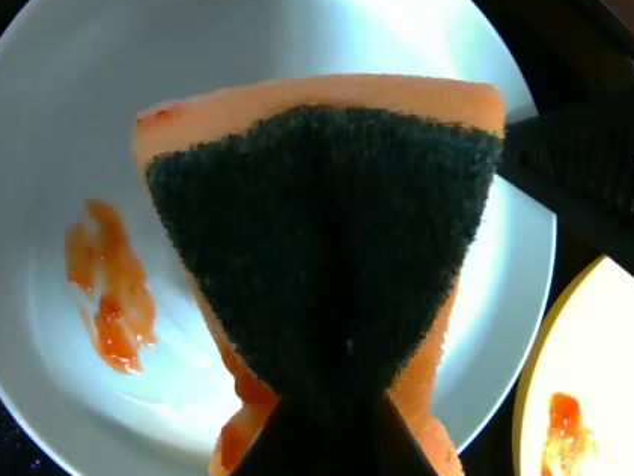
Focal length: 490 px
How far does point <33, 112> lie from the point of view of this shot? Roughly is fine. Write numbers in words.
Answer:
Thirteen centimetres
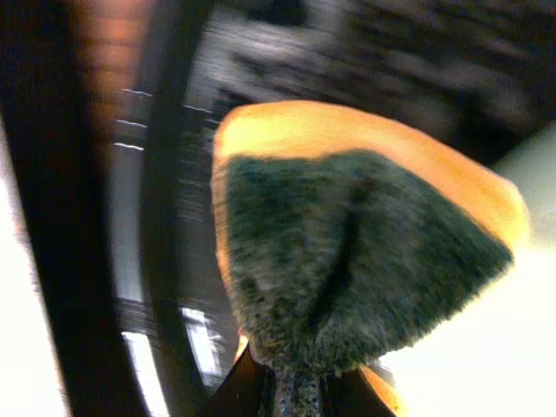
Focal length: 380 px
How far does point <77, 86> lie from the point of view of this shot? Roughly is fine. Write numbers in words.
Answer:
Fourteen centimetres
